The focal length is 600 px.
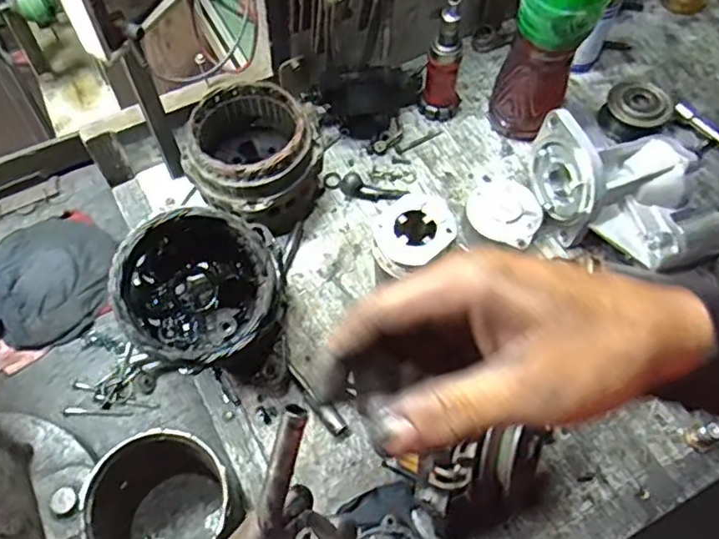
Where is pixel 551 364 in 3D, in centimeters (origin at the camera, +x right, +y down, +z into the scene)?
(6.8, 3.4, 21.7)

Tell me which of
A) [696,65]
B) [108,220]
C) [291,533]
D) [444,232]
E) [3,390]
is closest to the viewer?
[291,533]

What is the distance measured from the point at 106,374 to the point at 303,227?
0.263 m

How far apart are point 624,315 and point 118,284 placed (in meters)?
0.359

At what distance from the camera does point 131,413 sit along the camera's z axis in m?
0.594

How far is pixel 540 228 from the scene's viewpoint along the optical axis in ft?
2.222

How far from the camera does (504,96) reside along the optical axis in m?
0.697

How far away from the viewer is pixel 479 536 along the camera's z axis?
522 mm

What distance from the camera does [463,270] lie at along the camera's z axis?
9.05 inches

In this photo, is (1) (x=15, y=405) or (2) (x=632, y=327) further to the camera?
(1) (x=15, y=405)

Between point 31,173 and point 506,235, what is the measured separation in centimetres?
56.5

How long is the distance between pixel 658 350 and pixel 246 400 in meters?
0.424

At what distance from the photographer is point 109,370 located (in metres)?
0.613

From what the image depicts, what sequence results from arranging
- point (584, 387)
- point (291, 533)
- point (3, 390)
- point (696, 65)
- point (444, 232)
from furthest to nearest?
1. point (696, 65)
2. point (3, 390)
3. point (444, 232)
4. point (291, 533)
5. point (584, 387)

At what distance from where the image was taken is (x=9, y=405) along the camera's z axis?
59.0cm

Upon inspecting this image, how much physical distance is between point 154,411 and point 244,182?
251 millimetres

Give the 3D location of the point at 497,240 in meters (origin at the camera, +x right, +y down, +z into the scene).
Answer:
(0.143, -0.030, 0.630)

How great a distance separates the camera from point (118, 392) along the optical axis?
1.967 ft

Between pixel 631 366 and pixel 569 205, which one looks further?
pixel 569 205

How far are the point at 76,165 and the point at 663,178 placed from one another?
26.12 inches

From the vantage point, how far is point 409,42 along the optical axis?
76.7 cm

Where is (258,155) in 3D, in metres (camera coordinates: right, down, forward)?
(-0.113, -0.127, 0.660)

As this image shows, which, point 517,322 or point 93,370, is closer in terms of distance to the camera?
point 517,322
